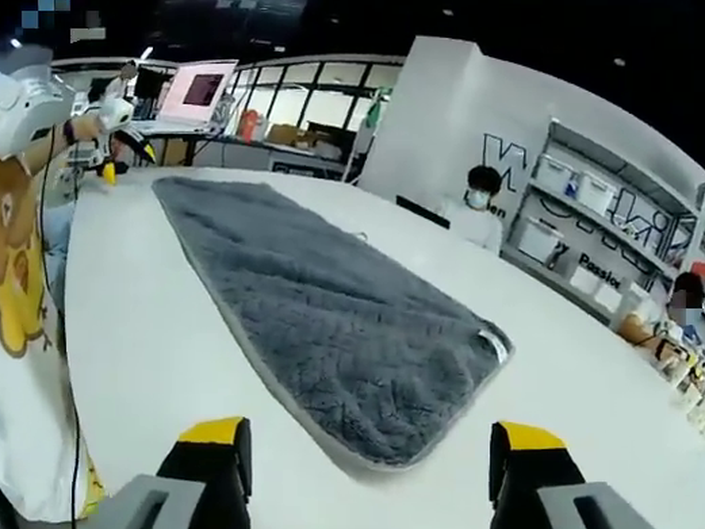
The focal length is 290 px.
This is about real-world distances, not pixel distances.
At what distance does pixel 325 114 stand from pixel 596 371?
10.645ft

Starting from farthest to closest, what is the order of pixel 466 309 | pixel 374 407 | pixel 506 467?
pixel 466 309 → pixel 374 407 → pixel 506 467

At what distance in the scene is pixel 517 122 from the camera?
6.626 ft

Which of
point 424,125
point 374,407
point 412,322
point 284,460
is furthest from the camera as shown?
point 424,125

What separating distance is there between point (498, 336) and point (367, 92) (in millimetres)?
3014

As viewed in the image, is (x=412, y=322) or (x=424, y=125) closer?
(x=412, y=322)

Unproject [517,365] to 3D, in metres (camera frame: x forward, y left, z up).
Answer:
(0.283, -0.196, -0.119)

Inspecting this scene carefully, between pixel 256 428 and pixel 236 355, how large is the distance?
0.318ft

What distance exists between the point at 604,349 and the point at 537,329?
0.469 ft

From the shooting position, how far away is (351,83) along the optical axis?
270.1 centimetres

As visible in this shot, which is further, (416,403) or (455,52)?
(455,52)

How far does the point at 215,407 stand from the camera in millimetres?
178

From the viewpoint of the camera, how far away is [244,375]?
22.3cm

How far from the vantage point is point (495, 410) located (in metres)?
0.208

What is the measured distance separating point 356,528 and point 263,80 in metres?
4.723

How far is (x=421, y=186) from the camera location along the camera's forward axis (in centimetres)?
252.5

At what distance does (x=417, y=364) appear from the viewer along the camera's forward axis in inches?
10.39

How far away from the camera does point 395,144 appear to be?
2.600m

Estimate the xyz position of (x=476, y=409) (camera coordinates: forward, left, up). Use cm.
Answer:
(21.0, -10.9, -12.6)

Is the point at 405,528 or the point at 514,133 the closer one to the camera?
the point at 405,528

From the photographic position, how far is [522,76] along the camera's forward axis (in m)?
1.901

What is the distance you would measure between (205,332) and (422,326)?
0.256 m

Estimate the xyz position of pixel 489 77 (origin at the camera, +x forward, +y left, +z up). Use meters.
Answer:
(2.064, -1.249, 1.825)
